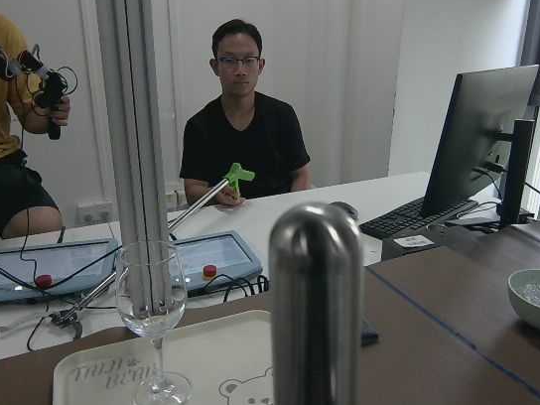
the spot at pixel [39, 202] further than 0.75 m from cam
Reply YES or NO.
YES
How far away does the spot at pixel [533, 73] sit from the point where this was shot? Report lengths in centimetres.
Estimated at 122.0 cm.
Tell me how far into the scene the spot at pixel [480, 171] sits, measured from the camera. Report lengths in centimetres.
Close to 113.8 cm.
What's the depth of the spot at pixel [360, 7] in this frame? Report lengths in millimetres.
2386 mm or so.
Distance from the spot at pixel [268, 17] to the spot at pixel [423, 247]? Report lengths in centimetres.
About 199.4 cm, straight-line.
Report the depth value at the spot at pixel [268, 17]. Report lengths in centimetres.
Looks like 261.8 cm.
